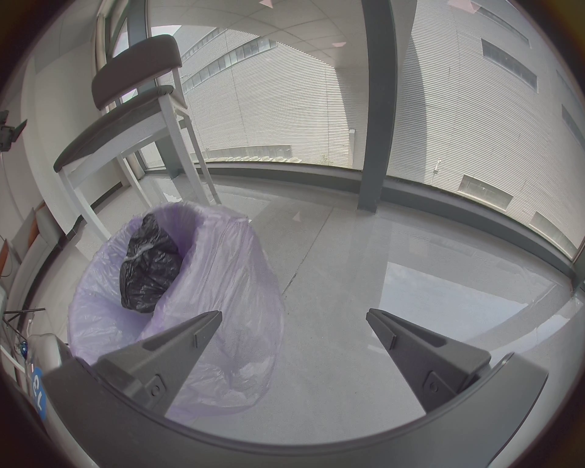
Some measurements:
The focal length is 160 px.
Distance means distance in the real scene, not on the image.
<question>how far away is the spot at [173, 189] from the spot at [333, 141]</question>
<answer>105.0 centimeters</answer>
<question>please estimate depth for the spot at [333, 141]</question>
<answer>53.4 centimeters</answer>
<question>Are the camera and the spot at [379, 361] more than 40 centimeters apart?</question>
<answer>No</answer>
